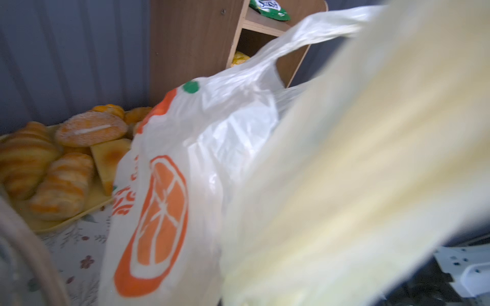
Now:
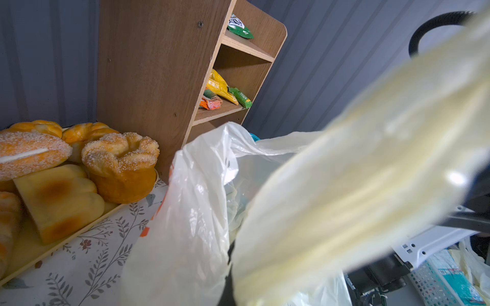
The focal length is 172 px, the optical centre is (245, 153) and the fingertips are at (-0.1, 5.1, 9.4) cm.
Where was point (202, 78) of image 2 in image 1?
[225, 64]
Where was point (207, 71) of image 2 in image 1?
[228, 57]
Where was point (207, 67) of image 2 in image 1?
[228, 52]
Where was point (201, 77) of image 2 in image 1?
[224, 63]
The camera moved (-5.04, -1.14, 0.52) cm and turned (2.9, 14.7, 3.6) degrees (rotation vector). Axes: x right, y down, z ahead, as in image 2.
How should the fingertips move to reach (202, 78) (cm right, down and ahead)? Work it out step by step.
In image 1: (225, 64)
Lens distortion: small
Corrected for the turn = (225, 64) rotated by (-2.9, -14.7, -3.6) degrees = (173, 72)
Parallax in x = 173 − 202 = -29 px
Pixels from centre = 173 − 245 = -72 px
Depth = (focal length × move right − pixels from centre × move ahead) ÷ parallax = (172 × (-5.04) − (-72) × 0.52) ÷ (-29) = (-866.88 − (-37.44)) ÷ (-29) = -829.44 ÷ (-29) = 28.6 cm
Right of the camera ≈ -7.1 cm
Down from the camera ≈ -11.6 cm
Offset = (right, down, depth) − fingertips = (-7.1, -11.6, 28.6) − (-0.1, 5.1, 9.4) = (-7.0, -16.7, 19.2) cm
Would closing now pinch that exact spot? no
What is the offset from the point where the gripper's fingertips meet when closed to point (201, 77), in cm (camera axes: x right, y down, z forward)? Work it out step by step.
In image 1: (224, 63)
Lens distortion: small
Corrected for the turn = (224, 63) rotated by (-2.9, -14.7, -3.6) degrees = (172, 71)
Parallax in x = 172 − 201 = -29 px
Pixels from centre = 172 − 245 = -73 px
Depth = (focal length × move right − pixels from centre × move ahead) ÷ parallax = (172 × (-5.04) − (-73) × 0.52) ÷ (-29) = (-866.88 − (-37.96)) ÷ (-29) = -828.92 ÷ (-29) = 28.6 cm
Right of the camera ≈ -7.3 cm
Down from the camera ≈ -11.8 cm
Offset = (right, down, depth) − fingertips = (-7.3, -11.8, 28.6) − (-0.1, 5.1, 9.4) = (-7.2, -16.9, 19.2) cm
Would closing now pinch that exact spot? no
